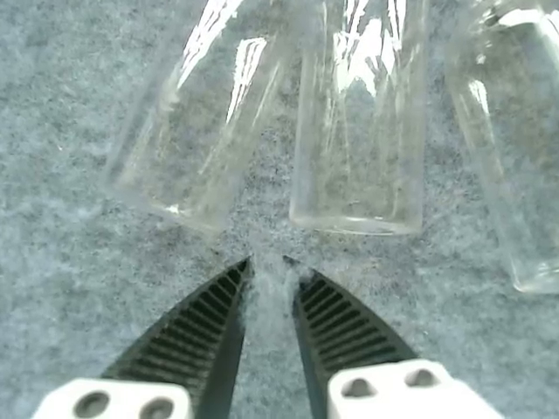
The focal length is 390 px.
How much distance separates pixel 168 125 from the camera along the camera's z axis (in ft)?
0.510

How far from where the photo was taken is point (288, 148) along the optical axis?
15.2 centimetres

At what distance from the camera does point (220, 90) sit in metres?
0.155

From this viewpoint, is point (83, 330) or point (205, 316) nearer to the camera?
point (205, 316)

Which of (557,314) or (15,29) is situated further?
(15,29)

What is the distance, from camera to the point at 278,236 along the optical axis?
0.487 feet

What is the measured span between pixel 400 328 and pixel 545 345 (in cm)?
5.1

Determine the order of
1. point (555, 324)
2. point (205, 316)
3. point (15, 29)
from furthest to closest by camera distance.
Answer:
point (15, 29), point (555, 324), point (205, 316)

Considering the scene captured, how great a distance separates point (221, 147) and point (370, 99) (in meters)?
0.060

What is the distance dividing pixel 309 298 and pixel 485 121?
9.6cm

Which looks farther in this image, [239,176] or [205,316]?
[239,176]

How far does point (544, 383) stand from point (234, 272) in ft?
0.380

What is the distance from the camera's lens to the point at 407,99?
0.151m

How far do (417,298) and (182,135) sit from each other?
107 mm

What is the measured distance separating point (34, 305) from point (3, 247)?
26 mm

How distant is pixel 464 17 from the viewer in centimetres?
15.3

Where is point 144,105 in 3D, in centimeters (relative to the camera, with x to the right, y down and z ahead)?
(-5.4, -4.1, 15.7)

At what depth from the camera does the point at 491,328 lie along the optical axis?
0.141 m

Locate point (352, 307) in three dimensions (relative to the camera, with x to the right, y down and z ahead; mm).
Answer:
(20, 26, 105)

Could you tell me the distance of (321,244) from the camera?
147 mm

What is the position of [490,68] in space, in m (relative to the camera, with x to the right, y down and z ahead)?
(0.080, -0.053, 0.150)

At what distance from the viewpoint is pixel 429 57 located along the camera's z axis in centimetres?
15.2

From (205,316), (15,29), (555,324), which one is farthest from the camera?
(15,29)
